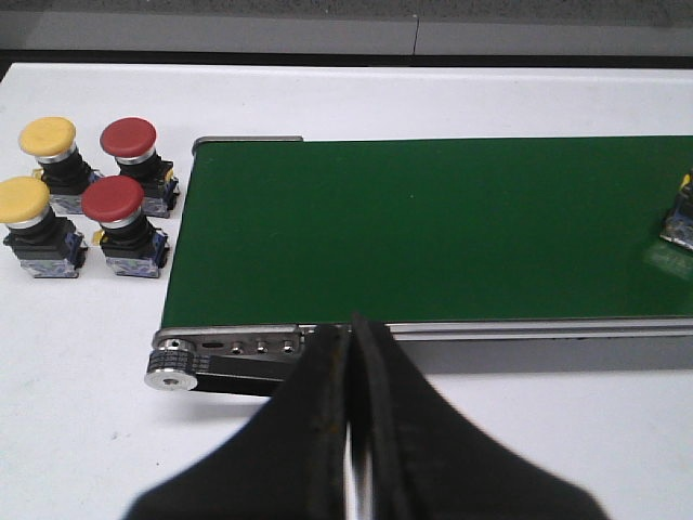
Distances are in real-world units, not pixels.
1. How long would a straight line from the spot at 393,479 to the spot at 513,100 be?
517 mm
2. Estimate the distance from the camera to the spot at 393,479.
63 mm
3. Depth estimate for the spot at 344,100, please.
526 mm
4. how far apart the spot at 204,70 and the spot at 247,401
354 mm
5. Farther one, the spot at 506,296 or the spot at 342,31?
The spot at 342,31
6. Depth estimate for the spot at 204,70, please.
549 mm
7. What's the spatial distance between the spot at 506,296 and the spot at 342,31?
341 mm
